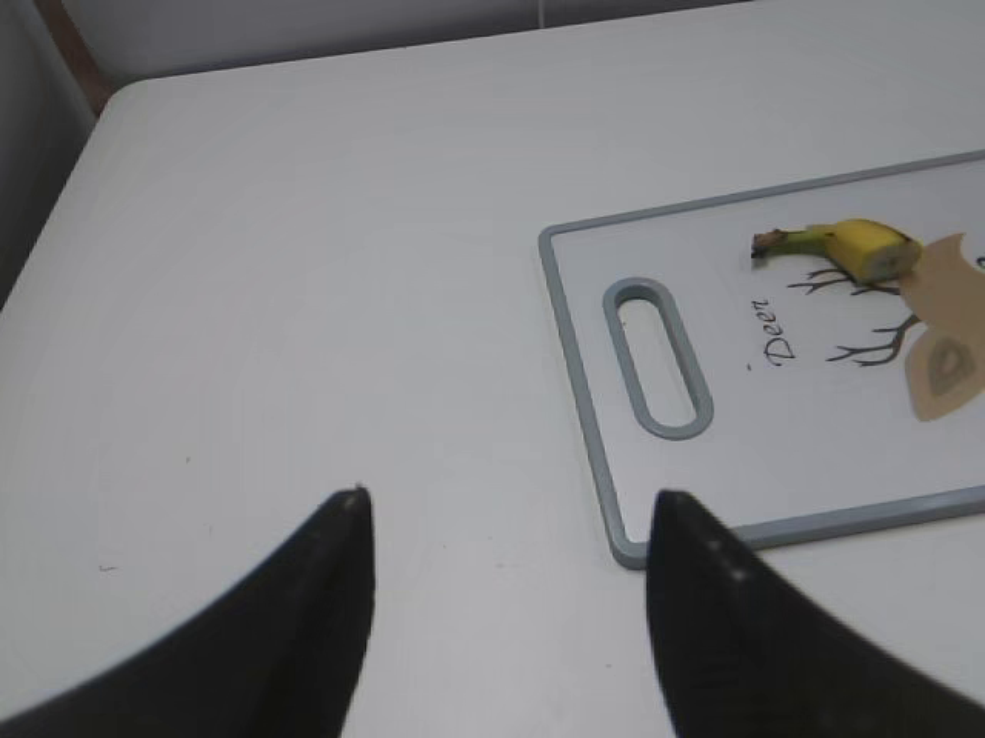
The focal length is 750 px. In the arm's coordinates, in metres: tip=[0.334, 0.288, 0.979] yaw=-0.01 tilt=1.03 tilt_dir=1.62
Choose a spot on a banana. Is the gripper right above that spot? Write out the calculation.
Banana: at (870, 249)
Going straight down, the gripper lands: below the image
Offset right in the image ~ 0.179 m
Offset up in the image ~ 0.244 m
Image right, in the arm's axes = (cos(yaw), sin(yaw)) = (cos(-0.01), sin(-0.01)) = (1.000, -0.010)
Image up, in the arm's axes = (-sin(yaw), cos(yaw)) = (0.010, 1.000)
Move = offset right * image right + offset up * image up = 0.179 * (1.000, -0.010) + 0.244 * (0.010, 1.000) = (0.181, 0.242) m
Goal = tip + move = (0.334, 0.288) + (0.181, 0.242) = (0.515, 0.530) m
Distance to move = sqrt(0.181**2 + 0.242**2) = 0.302 m
Lined up (within 0.02 m)? 0.302 >= 0.02, so no
